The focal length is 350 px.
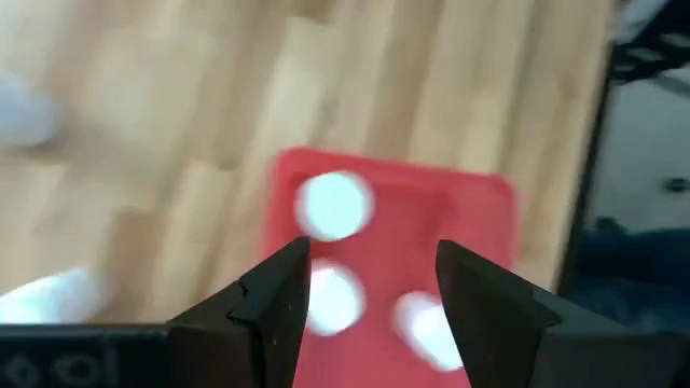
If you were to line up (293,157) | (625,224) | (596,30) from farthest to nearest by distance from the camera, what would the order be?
(625,224) → (596,30) → (293,157)

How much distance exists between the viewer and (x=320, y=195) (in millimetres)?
235

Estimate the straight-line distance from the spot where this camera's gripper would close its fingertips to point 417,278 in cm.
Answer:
22.4

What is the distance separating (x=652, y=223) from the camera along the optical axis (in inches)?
57.86

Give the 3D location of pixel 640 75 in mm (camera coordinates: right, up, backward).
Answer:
(477, 197, -562)

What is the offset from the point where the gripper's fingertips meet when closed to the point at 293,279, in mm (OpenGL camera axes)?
(-23, 0, 29)

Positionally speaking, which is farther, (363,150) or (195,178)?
(363,150)

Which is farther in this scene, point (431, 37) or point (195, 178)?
point (431, 37)

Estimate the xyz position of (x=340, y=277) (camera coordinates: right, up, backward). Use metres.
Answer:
(-0.005, -0.054, -0.237)

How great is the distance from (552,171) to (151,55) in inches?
15.09

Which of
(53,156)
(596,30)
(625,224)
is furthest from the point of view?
(625,224)

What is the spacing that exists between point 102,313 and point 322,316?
0.576ft

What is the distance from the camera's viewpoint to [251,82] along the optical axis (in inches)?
11.44

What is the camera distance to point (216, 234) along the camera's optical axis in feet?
0.93

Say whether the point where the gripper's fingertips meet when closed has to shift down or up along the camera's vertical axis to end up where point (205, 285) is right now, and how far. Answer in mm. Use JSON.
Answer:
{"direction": "down", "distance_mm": 52}

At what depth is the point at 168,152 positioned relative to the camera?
10.87 inches

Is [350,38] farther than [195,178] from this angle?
Yes

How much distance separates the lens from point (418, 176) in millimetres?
279

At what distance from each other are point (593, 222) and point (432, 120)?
1376 millimetres

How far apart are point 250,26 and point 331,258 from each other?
0.682 feet

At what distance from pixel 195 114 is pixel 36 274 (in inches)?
6.52

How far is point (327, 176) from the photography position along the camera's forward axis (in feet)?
0.78

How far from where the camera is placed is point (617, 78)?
0.38m

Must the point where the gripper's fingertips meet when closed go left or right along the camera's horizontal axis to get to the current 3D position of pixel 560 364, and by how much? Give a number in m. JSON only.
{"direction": "right", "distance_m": 0.023}

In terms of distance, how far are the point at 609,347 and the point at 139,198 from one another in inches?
11.81

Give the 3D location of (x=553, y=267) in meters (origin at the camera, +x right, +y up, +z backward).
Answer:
(0.210, -0.072, -0.353)

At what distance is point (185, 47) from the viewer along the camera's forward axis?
0.28 metres
